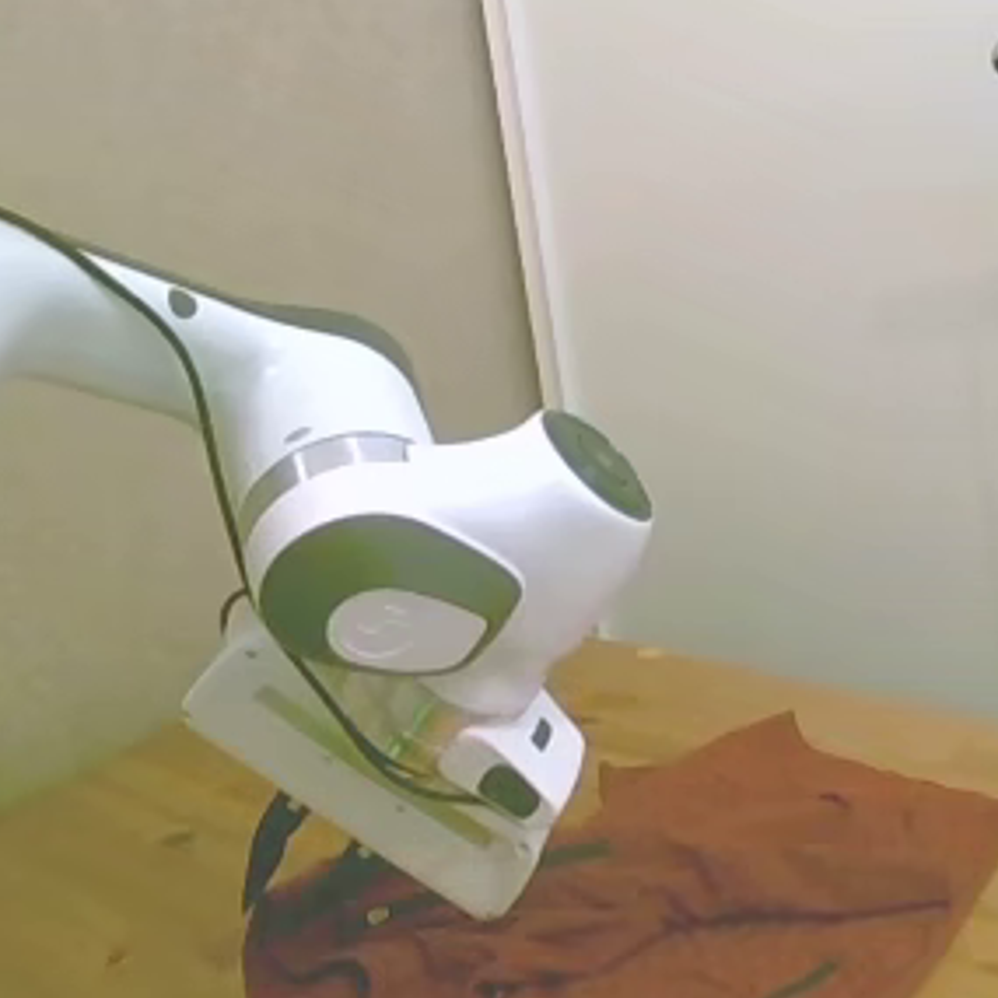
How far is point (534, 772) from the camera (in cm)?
67.0
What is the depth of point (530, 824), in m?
0.671
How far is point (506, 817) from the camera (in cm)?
67.9
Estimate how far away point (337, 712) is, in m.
0.685
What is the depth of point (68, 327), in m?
0.558
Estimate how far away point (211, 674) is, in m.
0.691
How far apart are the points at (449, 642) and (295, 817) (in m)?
0.202
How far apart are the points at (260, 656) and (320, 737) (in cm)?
5.2
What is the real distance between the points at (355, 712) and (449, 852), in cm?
9.9
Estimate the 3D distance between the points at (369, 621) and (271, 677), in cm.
14.5
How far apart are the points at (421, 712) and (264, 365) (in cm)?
17.6
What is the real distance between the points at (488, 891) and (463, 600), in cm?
21.1
